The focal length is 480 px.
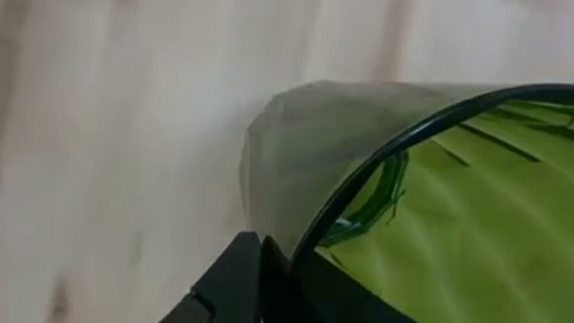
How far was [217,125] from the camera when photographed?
0.239 metres

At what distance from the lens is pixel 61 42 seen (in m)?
0.222

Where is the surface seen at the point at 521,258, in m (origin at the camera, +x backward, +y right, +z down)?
(-0.137, 0.062, 0.026)

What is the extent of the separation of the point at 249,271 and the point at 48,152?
0.175 metres

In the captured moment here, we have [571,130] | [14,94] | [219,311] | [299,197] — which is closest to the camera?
[219,311]

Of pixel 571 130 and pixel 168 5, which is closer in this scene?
pixel 571 130

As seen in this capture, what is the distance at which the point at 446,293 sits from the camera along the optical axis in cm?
13.8

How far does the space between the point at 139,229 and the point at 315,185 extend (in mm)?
156

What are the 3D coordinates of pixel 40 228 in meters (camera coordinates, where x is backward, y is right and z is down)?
(-0.216, -0.118, 0.032)

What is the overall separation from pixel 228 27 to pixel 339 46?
5.9 cm

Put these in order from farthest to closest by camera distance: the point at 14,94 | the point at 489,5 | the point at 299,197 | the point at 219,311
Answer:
the point at 489,5 > the point at 14,94 > the point at 299,197 > the point at 219,311

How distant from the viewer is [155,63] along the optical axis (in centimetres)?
23.3

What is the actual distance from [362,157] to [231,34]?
0.568ft

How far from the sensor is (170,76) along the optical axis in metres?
0.235

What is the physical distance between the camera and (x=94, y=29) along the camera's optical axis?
226mm

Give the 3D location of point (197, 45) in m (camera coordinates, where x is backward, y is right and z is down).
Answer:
(-0.239, -0.046, -0.058)

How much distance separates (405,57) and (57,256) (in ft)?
0.671

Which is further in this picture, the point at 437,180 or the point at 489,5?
the point at 489,5

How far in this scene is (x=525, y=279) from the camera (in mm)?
135

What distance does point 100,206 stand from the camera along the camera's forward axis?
0.223m

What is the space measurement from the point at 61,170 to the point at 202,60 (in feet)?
0.289

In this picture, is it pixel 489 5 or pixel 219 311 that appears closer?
pixel 219 311

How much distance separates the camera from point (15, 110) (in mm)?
215
